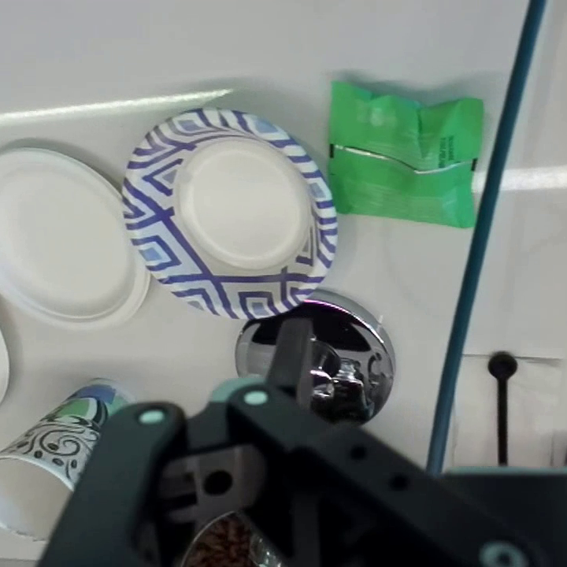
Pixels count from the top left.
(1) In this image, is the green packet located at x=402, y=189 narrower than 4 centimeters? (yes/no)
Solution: no
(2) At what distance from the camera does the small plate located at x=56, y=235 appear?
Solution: 45.5 centimeters
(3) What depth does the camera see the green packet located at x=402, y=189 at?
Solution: 37.4 centimeters
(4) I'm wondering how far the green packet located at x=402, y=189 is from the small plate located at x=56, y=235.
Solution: 27.8 centimeters
